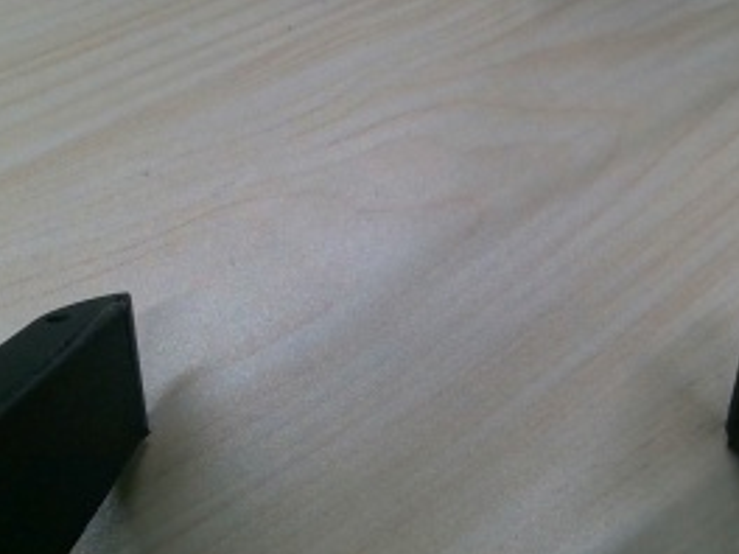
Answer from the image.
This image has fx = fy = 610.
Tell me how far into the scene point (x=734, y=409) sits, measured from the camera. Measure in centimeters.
9.4 cm.

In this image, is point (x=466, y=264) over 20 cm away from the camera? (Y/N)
N.

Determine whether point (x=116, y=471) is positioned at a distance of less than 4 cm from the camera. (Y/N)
N.

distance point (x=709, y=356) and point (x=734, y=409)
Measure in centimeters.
1.1 cm.

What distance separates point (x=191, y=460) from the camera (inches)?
3.8 in.

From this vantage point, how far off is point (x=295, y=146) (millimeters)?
125 mm.

